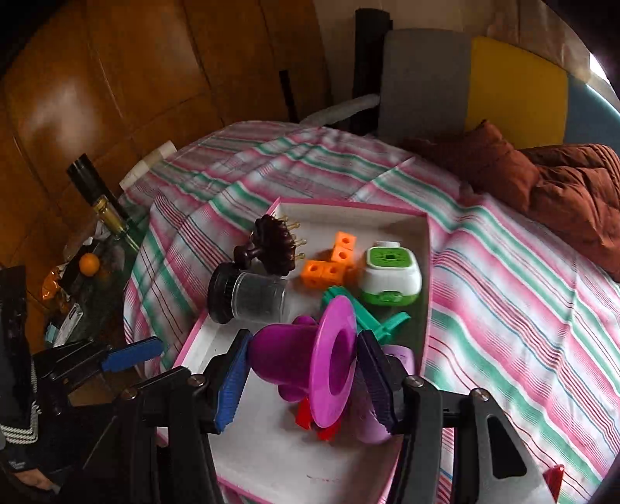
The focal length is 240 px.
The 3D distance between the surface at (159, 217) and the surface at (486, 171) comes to fifty-nine centimetres.
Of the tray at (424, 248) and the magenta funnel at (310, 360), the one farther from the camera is the tray.
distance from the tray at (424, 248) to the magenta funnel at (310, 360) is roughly nineteen centimetres
